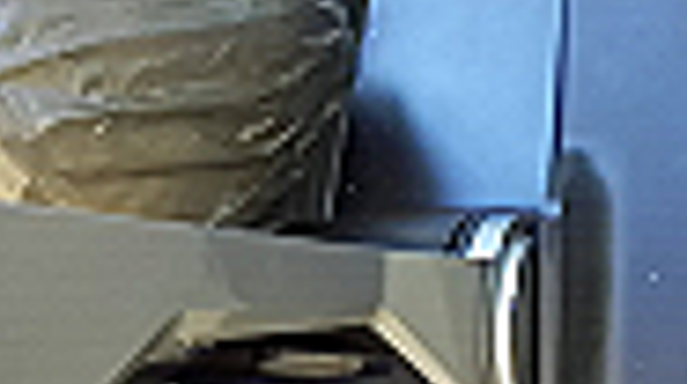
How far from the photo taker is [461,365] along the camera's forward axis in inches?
12.61

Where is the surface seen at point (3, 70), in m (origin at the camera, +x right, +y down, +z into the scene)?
(-0.157, -0.056, 0.339)

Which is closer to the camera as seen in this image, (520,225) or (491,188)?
(520,225)

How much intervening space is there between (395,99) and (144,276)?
1.285 feet

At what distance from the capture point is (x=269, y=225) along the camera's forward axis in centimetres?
42.4

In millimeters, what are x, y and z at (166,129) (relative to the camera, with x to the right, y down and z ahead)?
(-91, -32, 366)

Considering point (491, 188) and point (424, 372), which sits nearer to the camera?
point (424, 372)

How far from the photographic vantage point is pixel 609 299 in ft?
1.240

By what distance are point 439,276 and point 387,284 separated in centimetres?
3.8

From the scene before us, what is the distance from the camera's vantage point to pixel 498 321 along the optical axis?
1.097 feet

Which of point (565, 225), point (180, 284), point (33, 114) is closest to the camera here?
point (180, 284)

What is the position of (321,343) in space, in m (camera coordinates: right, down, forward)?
(-0.009, 0.066, 0.291)

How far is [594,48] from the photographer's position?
0.423m

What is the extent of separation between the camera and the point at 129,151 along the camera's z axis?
0.359 meters

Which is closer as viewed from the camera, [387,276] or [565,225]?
[387,276]

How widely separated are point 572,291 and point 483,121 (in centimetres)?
16.3

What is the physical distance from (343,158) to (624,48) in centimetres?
23.3

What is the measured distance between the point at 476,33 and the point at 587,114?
0.468ft

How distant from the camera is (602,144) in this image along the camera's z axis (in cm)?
40.4

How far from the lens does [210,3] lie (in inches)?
14.75

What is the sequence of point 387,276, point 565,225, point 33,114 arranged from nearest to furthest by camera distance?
point 387,276, point 33,114, point 565,225

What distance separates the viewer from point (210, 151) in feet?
1.252

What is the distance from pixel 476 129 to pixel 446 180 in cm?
4.5
